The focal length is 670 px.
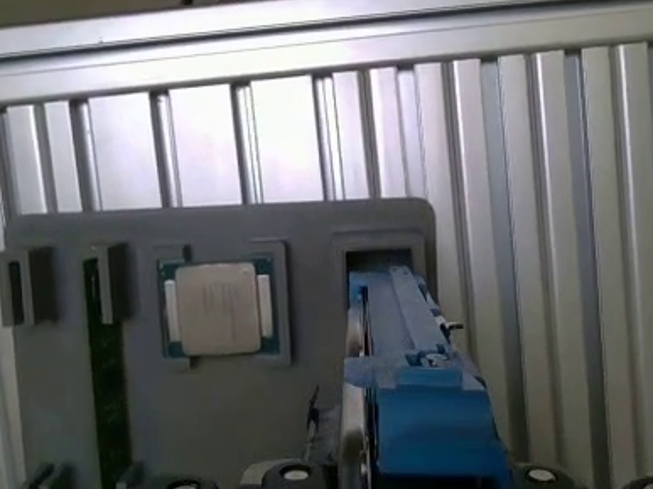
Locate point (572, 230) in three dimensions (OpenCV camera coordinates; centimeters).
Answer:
(12.0, -0.7, 32.1)

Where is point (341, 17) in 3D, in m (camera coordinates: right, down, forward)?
(0.007, -0.108, 0.316)

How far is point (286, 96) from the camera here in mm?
320

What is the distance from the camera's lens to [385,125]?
32.0 centimetres

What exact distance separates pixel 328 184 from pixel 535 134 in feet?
0.339

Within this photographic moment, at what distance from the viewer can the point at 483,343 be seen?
1.065 ft

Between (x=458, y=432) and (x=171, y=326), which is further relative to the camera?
(x=171, y=326)

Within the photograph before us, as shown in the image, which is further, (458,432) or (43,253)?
(43,253)

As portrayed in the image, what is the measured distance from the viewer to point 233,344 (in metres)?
0.310

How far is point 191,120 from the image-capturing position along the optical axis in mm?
322

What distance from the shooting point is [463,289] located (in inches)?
12.73

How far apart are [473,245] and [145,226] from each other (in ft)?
0.514

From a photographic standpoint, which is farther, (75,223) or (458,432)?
(75,223)

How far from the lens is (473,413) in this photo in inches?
4.87

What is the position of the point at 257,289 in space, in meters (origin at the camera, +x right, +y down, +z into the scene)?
(-0.032, 0.020, 0.309)

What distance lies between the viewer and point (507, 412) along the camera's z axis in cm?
32.7

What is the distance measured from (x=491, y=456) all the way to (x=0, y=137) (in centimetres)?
29.7

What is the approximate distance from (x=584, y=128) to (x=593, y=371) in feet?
0.390

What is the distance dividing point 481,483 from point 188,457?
23.8cm

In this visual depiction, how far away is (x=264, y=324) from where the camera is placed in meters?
0.311

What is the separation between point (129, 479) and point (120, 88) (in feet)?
0.608
